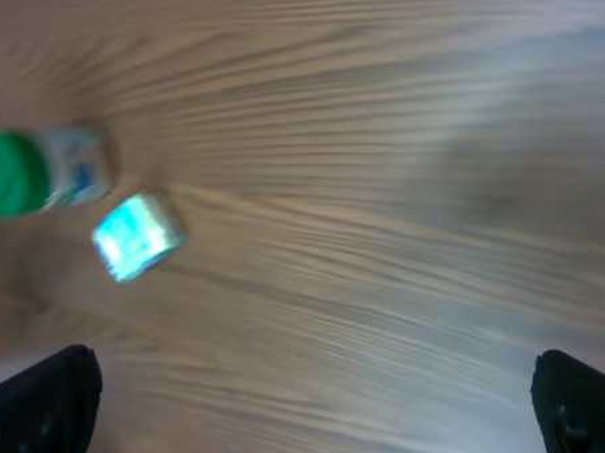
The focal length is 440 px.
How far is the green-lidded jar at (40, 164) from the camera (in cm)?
34.9
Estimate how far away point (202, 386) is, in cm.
41.1
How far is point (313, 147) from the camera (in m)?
0.31
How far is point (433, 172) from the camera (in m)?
0.27
